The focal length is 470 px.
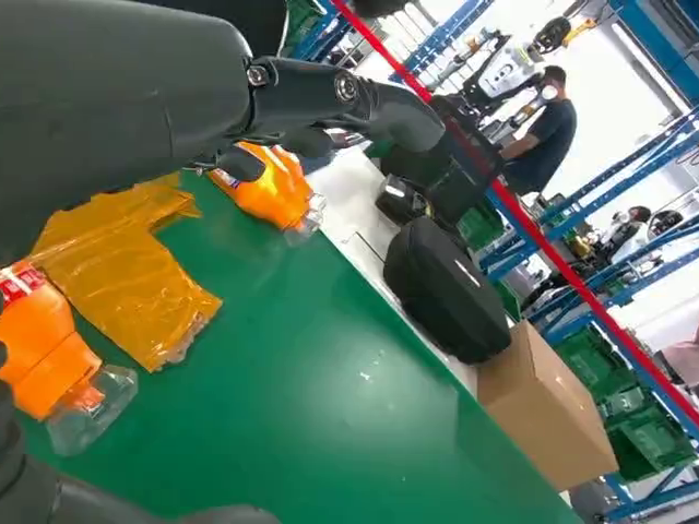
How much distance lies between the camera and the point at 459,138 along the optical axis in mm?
2064

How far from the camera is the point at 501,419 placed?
803 millimetres

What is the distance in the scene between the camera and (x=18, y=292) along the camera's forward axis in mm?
269

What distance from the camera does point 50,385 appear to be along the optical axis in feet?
0.888

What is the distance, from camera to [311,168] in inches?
37.54

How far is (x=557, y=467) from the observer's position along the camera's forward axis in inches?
31.65

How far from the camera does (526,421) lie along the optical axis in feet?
2.595

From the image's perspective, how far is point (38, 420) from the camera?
0.933 feet

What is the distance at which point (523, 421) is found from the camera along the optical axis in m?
0.793

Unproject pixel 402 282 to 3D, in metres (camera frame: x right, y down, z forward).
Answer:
(0.093, 0.036, 0.842)
